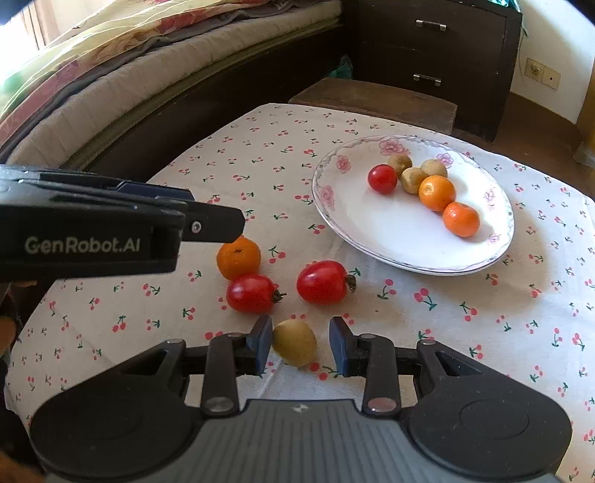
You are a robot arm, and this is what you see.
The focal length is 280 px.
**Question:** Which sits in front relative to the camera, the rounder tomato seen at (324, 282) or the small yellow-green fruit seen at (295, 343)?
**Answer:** The small yellow-green fruit is the nearer one.

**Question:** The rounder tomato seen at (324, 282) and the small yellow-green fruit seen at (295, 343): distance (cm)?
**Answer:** Somewhere around 5.8 cm.

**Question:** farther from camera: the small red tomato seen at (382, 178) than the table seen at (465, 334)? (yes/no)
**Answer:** yes

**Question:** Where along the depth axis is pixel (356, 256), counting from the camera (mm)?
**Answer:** Somewhere near 220 mm.

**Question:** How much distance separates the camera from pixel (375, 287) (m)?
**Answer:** About 0.202 m from the camera.

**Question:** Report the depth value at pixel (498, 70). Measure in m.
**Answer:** Around 0.521 m.

